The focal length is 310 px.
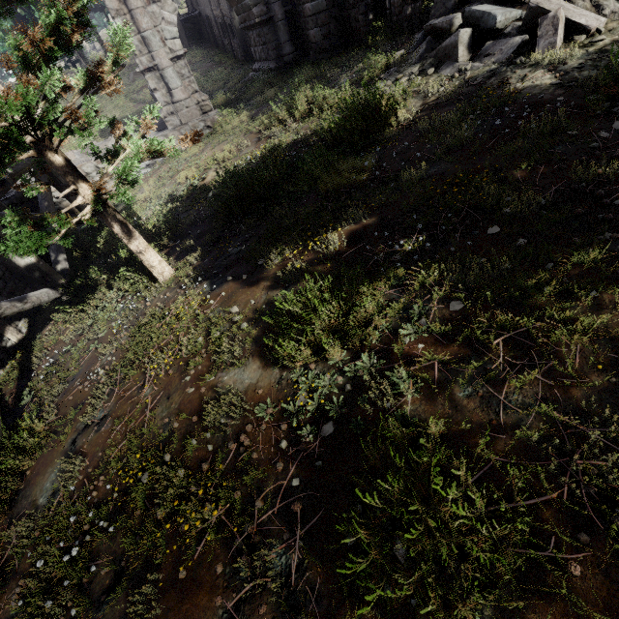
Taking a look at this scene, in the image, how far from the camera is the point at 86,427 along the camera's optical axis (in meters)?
4.44

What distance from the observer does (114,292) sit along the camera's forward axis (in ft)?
25.2

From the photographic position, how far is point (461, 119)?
198 inches

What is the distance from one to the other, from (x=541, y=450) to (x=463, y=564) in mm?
885

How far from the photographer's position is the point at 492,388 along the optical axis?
2.42m

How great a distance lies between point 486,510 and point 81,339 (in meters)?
7.69

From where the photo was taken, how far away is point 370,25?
1154 centimetres

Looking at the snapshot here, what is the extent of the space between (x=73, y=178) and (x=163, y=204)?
596 centimetres

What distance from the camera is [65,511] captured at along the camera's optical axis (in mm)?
3590

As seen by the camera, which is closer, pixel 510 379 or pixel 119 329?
pixel 510 379

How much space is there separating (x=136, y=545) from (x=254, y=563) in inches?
54.3

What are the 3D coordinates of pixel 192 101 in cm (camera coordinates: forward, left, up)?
(1416, 533, 953)

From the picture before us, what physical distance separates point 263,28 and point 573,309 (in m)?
17.7

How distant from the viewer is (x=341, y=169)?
18.3 feet

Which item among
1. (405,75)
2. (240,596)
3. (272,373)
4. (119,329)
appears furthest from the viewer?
(405,75)

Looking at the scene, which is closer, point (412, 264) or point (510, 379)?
point (510, 379)

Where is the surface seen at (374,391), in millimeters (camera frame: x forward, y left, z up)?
(2898, -611, -765)

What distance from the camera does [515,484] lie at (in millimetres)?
1942

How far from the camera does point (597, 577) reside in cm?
165

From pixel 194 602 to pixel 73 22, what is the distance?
18.8 ft

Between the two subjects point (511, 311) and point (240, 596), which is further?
point (511, 311)

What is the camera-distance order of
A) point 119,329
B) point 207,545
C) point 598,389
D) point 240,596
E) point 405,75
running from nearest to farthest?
1. point 598,389
2. point 240,596
3. point 207,545
4. point 119,329
5. point 405,75

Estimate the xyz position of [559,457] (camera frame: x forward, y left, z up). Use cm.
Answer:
(201, -163, -97)
